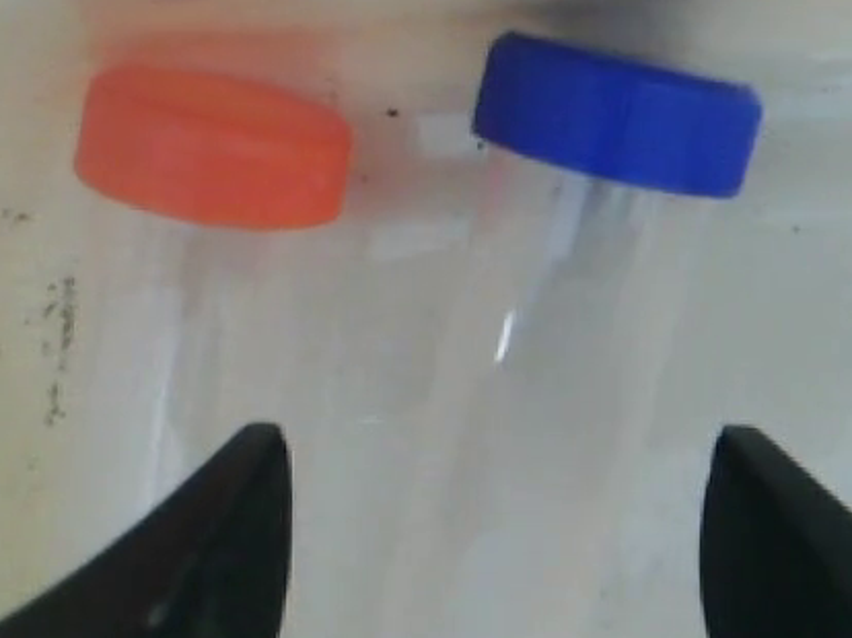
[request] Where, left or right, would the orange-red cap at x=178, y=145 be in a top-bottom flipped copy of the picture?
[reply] left
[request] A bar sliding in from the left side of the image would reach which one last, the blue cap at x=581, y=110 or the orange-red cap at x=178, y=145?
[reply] the blue cap
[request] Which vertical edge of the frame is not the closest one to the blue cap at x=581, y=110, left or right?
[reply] left
